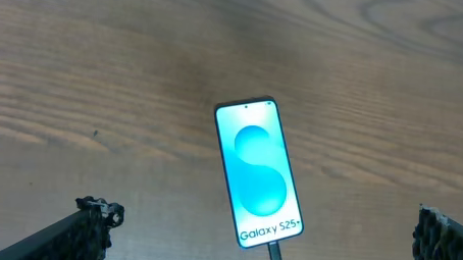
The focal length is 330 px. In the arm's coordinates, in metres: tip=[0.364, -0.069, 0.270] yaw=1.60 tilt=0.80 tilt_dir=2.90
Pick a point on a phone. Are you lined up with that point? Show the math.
Phone: pixel (267, 218)
Spot straight below the gripper: (196, 221)
Error right in the image ~ 0.076 m
Error up in the image ~ 0.003 m
Image right, in the arm's axes = (cos(yaw), sin(yaw)) = (cos(1.60), sin(1.60)) = (-0.029, 1.000)
Image up, in the arm's axes = (-sin(yaw), cos(yaw)) = (-1.000, -0.029)
Move = error right * image right + error up * image up = 0.076 * (-0.029, 1.000) + 0.003 * (-1.000, -0.029) = (-0.005, 0.076) m
New position = tip + move = (0.364, -0.069) + (-0.005, 0.076) = (0.359, 0.007) m
Length of the move = sqrt((-0.005)**2 + 0.076**2) = 0.076 m
Lined up (within 0.02 m)? 0.076 >= 0.02, so no
